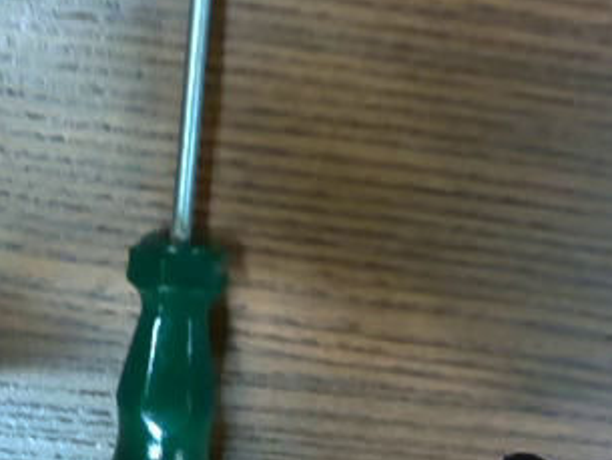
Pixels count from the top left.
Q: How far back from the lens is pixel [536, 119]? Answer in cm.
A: 10.9 cm
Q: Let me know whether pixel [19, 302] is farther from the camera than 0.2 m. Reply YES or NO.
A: NO
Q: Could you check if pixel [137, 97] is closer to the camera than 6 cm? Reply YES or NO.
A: NO
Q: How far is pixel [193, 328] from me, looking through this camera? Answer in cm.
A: 9.7 cm
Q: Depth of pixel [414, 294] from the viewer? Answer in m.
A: 0.113 m
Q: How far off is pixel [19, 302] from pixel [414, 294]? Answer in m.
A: 0.068 m
